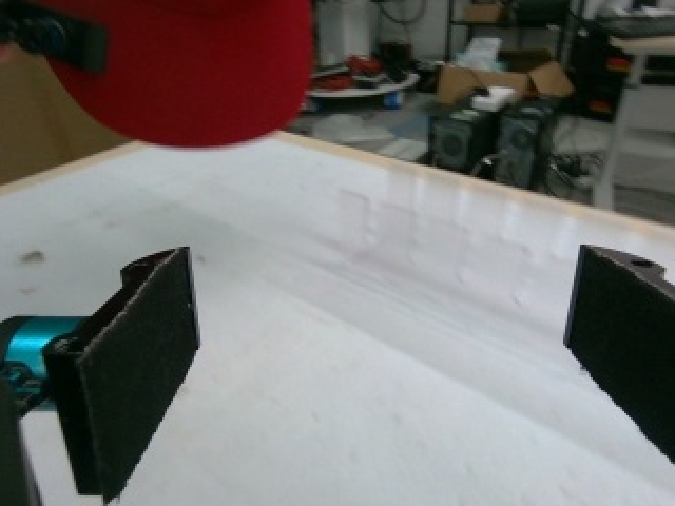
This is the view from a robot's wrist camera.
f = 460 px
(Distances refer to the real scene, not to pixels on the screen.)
1. Checking: how far is the spot at (x=357, y=110) from the spot at (x=450, y=57)? Answer in a sentence.
I get 0.86 meters.
2. The spot at (x=475, y=224) from the spot at (x=623, y=22), distance? Tell me briefly.
Around 1.36 meters.
3. Checking: how far is the spot at (x=623, y=22) from my camera right now? Answer in a sentence.
The spot at (x=623, y=22) sits about 1.31 meters away.
4. What's the depth to the spot at (x=138, y=121)? Answer in a sentence.
That's 0.25 meters.
